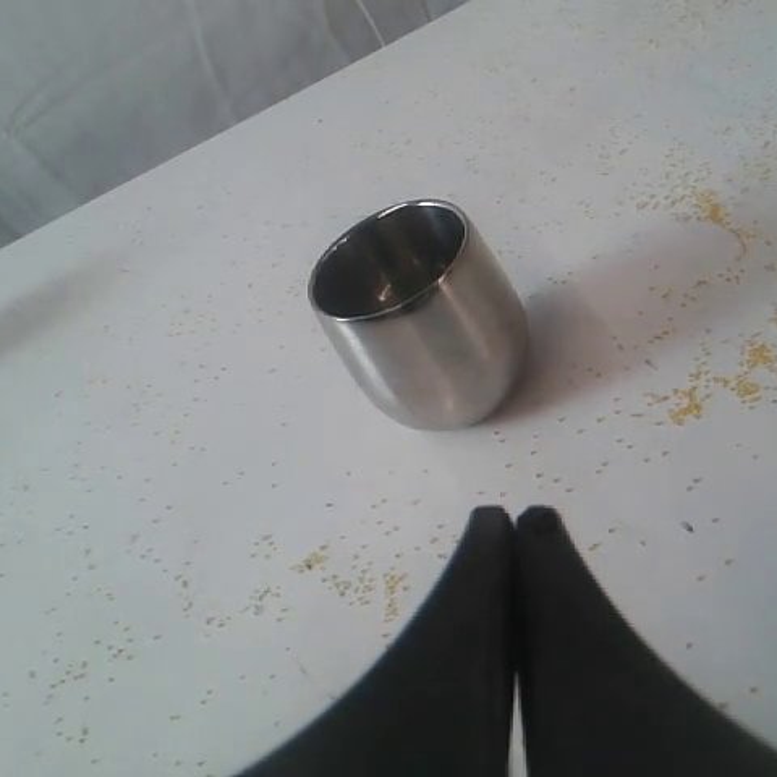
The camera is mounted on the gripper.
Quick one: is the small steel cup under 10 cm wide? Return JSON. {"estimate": true}
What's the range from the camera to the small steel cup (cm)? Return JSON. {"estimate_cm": 27.6}
